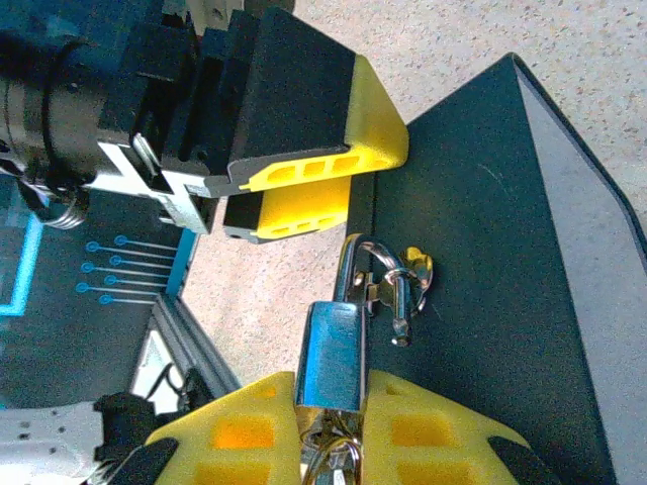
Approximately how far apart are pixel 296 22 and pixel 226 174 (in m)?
0.056

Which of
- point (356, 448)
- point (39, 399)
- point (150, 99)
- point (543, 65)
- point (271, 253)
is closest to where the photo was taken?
point (356, 448)

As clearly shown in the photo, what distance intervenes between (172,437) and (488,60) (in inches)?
12.43

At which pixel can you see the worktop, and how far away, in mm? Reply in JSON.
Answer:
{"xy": [566, 41], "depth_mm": 248}

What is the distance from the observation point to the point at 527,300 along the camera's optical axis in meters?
0.106

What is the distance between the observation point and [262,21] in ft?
0.422

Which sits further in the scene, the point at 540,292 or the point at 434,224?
the point at 434,224

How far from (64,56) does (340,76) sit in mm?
99

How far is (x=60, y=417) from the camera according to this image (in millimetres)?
378

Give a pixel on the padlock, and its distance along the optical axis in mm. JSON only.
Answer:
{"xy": [335, 349], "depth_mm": 88}

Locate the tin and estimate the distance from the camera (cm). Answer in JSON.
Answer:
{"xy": [475, 253], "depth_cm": 12.5}

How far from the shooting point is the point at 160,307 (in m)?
0.719

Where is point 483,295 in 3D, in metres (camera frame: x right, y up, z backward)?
(0.048, -0.015, -0.118)

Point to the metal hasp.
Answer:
(410,275)

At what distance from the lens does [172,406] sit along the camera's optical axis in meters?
0.605

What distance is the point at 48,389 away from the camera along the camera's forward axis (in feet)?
2.227

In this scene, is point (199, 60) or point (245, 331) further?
point (245, 331)

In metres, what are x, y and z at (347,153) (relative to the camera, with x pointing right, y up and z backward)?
(0.007, 0.030, -0.127)

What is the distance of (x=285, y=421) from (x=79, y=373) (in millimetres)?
793

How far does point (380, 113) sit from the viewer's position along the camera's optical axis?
0.136m

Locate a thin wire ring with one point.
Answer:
[325, 465]

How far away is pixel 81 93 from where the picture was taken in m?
0.136
